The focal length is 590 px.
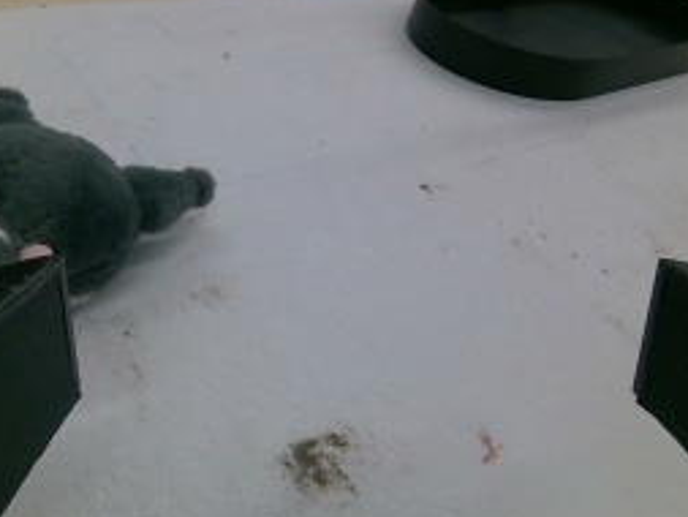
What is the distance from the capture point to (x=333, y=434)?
0.186m

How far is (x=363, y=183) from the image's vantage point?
0.942 feet

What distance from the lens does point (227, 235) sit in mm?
241

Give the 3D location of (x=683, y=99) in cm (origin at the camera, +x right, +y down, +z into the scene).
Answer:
(25.0, -11.8, 45.3)

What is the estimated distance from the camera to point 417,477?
0.181 meters

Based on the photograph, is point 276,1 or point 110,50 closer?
point 110,50

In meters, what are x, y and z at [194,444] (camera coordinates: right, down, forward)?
(-0.044, 0.055, 0.172)

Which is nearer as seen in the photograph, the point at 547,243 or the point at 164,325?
the point at 164,325

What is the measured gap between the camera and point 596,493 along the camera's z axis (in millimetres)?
192

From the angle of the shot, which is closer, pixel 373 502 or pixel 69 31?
pixel 373 502

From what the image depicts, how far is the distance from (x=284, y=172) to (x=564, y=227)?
139 millimetres

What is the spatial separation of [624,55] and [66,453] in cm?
40.4

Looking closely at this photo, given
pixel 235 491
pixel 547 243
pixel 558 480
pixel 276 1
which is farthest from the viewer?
pixel 276 1

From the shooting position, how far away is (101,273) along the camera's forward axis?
0.187 meters

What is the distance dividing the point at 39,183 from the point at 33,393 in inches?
4.25

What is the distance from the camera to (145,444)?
169 millimetres

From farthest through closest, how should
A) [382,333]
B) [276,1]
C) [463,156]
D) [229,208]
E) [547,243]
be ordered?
[276,1] → [463,156] → [547,243] → [229,208] → [382,333]

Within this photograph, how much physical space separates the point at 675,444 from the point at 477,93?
24.6cm

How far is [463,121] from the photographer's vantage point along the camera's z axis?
1.171 feet

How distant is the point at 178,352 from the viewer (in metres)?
0.194

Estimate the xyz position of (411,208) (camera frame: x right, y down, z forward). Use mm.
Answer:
(31, -24, 282)

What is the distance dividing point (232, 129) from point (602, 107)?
0.260 metres

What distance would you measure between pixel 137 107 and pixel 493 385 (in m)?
0.217
